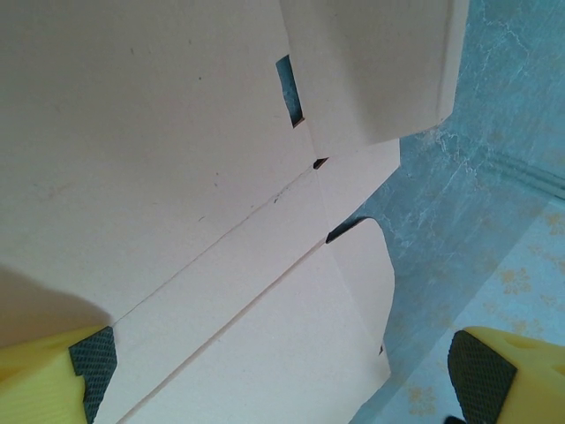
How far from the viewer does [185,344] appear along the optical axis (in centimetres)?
11.8

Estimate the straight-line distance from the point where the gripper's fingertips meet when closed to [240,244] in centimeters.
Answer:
3.3

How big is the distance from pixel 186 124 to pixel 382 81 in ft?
0.177

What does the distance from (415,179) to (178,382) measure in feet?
0.468

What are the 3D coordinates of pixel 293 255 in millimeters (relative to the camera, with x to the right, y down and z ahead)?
(6, 16, 133)

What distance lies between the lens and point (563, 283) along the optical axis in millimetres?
618

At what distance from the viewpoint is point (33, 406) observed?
6.5 cm

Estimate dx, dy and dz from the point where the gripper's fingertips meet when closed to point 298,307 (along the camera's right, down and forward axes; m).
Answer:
(0.008, 0.007, 0.060)

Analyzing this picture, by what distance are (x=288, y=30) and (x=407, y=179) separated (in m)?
0.111

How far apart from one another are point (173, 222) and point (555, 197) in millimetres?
809

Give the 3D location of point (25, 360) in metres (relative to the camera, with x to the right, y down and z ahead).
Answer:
(-0.051, 0.030, 0.069)

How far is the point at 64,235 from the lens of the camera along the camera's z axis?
0.073 meters

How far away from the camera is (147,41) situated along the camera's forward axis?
0.212 ft

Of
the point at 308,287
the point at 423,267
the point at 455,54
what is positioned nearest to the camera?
the point at 455,54

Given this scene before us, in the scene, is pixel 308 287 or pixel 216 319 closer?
pixel 216 319

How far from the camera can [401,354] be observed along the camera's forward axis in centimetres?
43.1

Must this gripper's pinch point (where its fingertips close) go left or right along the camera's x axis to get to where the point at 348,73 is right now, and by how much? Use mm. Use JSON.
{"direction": "right", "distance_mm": 18}

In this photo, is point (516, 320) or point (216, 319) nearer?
point (216, 319)

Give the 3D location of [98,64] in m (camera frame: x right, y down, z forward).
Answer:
(-0.032, -0.026, 0.061)

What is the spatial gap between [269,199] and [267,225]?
0.011m

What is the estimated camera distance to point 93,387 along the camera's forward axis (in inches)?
3.33

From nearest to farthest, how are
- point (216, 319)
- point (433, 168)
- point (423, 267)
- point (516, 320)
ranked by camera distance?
1. point (216, 319)
2. point (433, 168)
3. point (423, 267)
4. point (516, 320)

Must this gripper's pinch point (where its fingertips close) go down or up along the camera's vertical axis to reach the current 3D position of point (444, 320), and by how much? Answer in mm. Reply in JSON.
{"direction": "down", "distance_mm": 130}

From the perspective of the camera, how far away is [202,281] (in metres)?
0.108

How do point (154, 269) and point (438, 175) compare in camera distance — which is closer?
point (154, 269)

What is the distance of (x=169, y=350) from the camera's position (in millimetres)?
114

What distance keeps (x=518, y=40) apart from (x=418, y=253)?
0.141 meters
